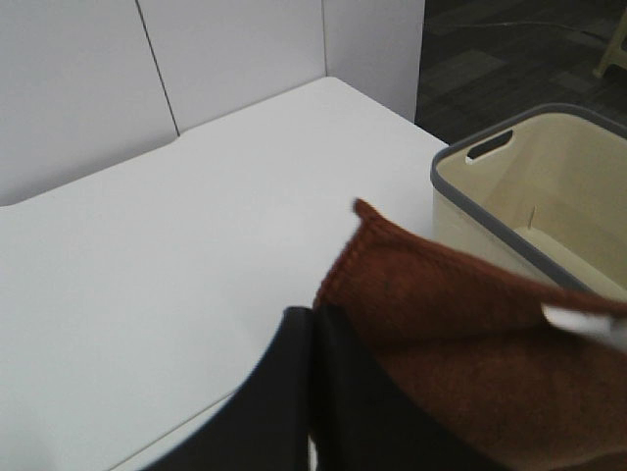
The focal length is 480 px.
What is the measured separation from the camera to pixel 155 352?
660 millimetres

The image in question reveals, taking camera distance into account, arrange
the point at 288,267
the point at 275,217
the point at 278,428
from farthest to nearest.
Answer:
the point at 275,217
the point at 288,267
the point at 278,428

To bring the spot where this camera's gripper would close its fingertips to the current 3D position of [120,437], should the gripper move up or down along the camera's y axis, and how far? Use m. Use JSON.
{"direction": "down", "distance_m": 0.233}

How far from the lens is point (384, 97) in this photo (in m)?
1.437

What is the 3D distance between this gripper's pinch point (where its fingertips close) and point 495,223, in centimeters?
43.3

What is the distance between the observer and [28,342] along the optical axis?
0.687 metres

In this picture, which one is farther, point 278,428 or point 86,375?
point 86,375

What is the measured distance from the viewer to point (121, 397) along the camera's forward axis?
615mm

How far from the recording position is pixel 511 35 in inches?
116.32

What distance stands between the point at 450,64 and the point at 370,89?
1.592 metres

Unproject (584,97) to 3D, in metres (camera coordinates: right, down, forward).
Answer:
(1.335, -0.569, 2.390)

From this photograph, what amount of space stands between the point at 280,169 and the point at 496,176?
1.354 feet

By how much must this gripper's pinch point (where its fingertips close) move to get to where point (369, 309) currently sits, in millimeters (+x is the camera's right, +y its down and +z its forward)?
(15, -7, 3)

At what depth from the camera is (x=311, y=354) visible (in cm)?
9.6

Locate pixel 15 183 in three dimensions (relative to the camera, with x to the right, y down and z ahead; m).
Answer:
(-0.558, -0.056, 0.919)

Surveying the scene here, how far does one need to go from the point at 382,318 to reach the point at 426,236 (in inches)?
26.59

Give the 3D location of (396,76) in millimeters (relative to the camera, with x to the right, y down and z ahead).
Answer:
(248, -403, 1420)

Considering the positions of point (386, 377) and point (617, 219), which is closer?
point (386, 377)

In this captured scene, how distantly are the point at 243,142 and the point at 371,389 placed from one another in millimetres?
964

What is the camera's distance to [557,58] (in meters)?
2.702

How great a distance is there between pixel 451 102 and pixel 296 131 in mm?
1653

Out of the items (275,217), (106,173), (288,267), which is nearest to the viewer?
(288,267)

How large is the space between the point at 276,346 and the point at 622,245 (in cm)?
70.6

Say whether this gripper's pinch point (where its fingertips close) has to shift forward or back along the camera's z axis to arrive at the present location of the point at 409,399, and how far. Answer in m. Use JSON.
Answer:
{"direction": "back", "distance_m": 0.043}

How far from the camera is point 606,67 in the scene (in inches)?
97.77

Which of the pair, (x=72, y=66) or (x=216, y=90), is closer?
(x=72, y=66)

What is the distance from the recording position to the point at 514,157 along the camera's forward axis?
680mm
